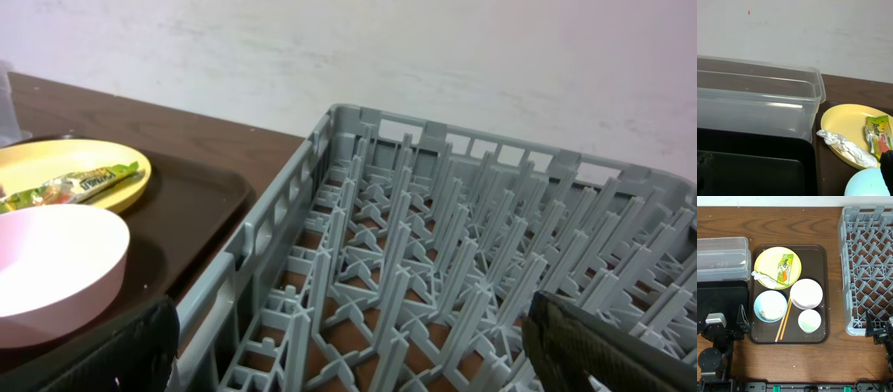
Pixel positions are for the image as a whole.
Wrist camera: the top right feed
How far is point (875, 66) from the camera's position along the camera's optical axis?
58.1 centimetres

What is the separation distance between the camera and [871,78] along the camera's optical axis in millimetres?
603

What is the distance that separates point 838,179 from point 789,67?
23.3 cm

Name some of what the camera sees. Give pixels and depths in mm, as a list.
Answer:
- wrapper (878, 135): 351 mm
- scrap (848, 148): 279 mm

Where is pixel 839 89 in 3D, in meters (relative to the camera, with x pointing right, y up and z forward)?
(0.132, 0.025, 0.524)

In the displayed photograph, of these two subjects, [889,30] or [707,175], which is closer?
[707,175]

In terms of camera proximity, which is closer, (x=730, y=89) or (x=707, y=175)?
(x=707, y=175)

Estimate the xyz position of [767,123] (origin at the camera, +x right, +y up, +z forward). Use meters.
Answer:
(-0.047, -0.043, 0.297)

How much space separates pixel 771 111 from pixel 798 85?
5.20 inches

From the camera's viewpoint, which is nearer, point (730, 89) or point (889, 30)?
point (730, 89)

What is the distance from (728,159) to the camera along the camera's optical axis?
0.278 m

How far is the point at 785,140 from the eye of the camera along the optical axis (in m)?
0.279

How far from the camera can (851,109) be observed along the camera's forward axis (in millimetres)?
406

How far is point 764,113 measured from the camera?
282mm

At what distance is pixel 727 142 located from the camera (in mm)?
280

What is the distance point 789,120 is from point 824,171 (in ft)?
0.323

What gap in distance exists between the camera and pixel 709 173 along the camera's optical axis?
0.303 ft

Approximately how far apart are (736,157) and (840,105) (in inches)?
9.50
